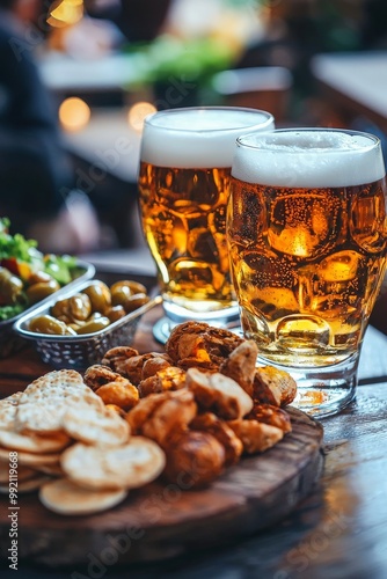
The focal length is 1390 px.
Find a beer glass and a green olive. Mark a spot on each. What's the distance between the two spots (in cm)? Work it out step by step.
Beer glass: pixel (192, 206), depth ~ 91.1 cm
Green olive: pixel (49, 325), depth ~ 90.0 cm
Gap in the image plane ~ 12.1 cm
Depth gap = 91.1 - 90.0 = 1.1 cm
Distance = sqrt(gap in the image plane**2 + depth gap**2) = sqrt(12.1**2 + 1.1**2) = 12.1 cm
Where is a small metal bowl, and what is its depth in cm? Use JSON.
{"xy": [80, 343], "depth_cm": 86.7}
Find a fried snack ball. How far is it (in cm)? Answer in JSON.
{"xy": [201, 343], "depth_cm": 79.4}
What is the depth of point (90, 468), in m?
0.679
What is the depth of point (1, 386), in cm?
86.4
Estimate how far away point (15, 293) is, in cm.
96.4
